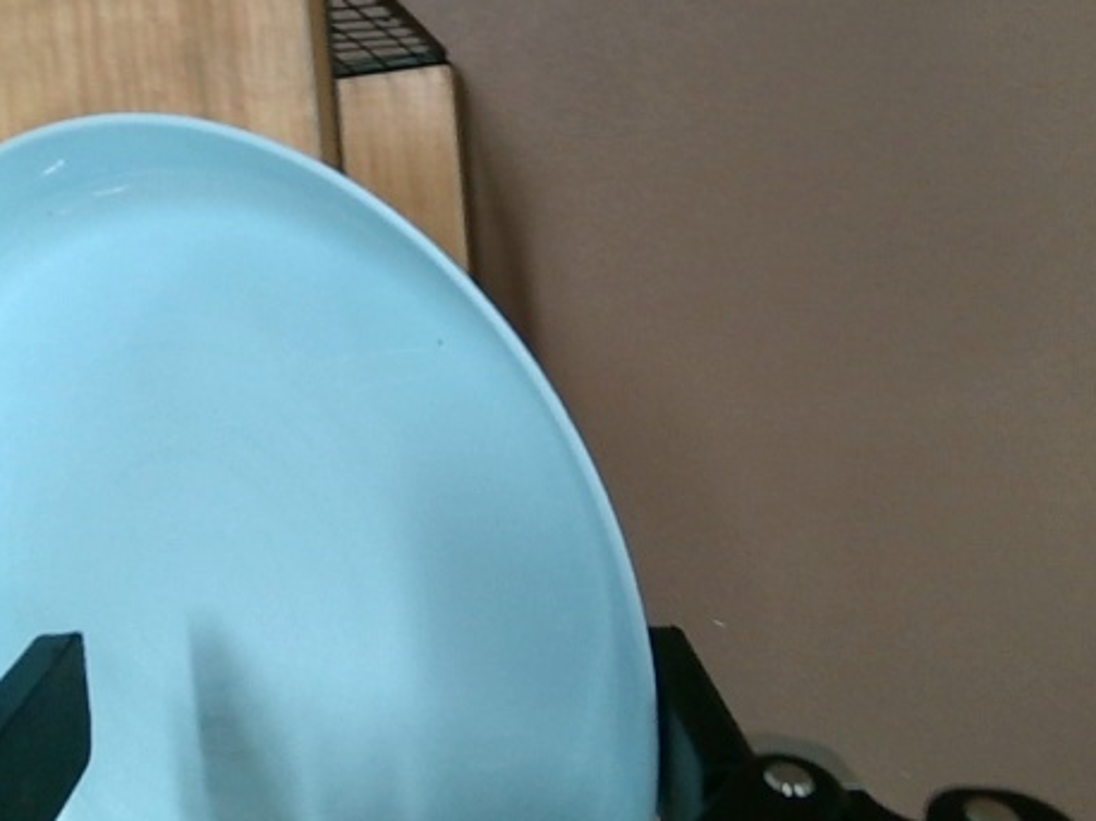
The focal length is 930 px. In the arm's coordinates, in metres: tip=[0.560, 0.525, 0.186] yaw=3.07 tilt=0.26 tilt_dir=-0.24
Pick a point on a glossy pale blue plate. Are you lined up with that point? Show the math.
Glossy pale blue plate: pixel (163, 398)
Where the gripper would land: (361, 644)
Offset right in the image ≈ -0.030 m
Offset up in the image ≈ 0.045 m
Image right, in the arm's axes = (cos(yaw), sin(yaw)) = (cos(3.07), sin(3.07)) = (-0.997, 0.072)
Image up, in the arm's axes = (-sin(yaw), cos(yaw)) = (-0.072, -0.997)
Move = offset right * image right + offset up * image up = -0.030 * (-0.997, 0.072) + 0.045 * (-0.072, -0.997) = (0.027, -0.047) m
Goal = tip + move = (0.560, 0.525) + (0.027, -0.047) = (0.587, 0.478) m
Length of the move = sqrt(0.027^2 + (-0.047)^2) = 0.054 m
Lined up (within 0.02 m)? 0.054 >= 0.02, so no
